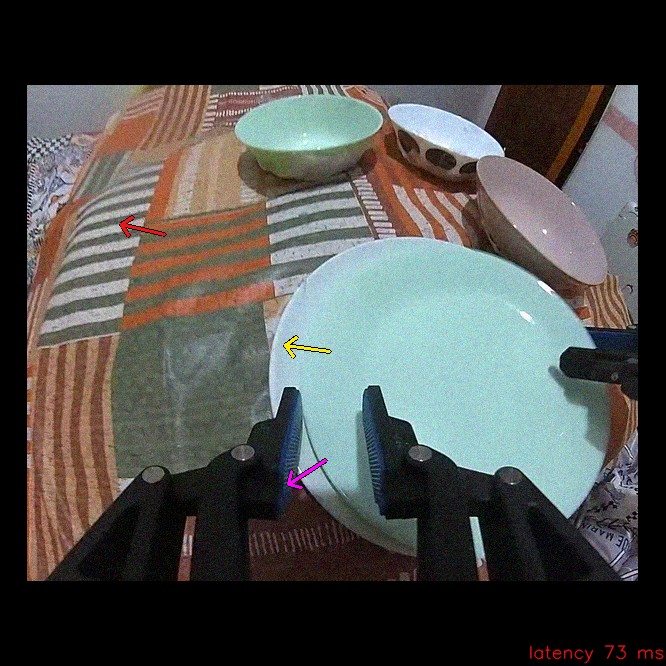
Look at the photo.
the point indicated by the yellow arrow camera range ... 12.9 centimetres.
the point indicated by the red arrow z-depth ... 22.9 centimetres.
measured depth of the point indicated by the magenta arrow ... 7.9 centimetres.
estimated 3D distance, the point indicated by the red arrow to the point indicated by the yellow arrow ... 23.8 centimetres.
